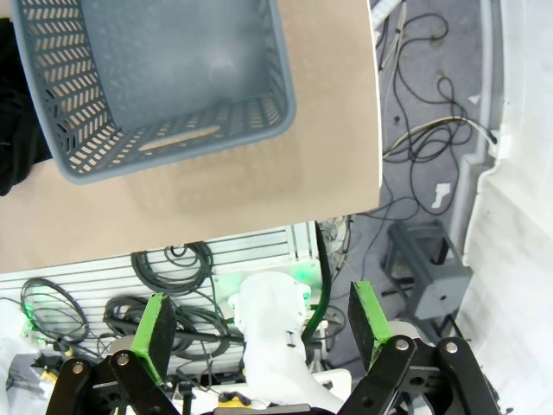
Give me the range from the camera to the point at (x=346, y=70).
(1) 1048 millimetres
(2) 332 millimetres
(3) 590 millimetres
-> (2) 332 millimetres
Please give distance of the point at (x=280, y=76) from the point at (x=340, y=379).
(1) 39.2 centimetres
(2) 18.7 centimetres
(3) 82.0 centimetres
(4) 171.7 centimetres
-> (3) 82.0 centimetres
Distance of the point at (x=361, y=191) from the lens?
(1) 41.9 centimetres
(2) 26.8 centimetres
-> (1) 41.9 centimetres
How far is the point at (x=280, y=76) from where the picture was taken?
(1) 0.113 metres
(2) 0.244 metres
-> (2) 0.244 metres
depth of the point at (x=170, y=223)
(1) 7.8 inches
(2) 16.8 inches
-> (2) 16.8 inches
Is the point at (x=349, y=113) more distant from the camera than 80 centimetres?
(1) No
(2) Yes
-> (1) No
